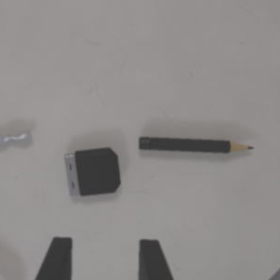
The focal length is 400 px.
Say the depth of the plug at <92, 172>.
~322 mm
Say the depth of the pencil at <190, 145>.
~325 mm
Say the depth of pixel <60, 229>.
~344 mm
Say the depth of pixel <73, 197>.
~338 mm
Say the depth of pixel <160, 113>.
~328 mm
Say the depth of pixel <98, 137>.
~328 mm
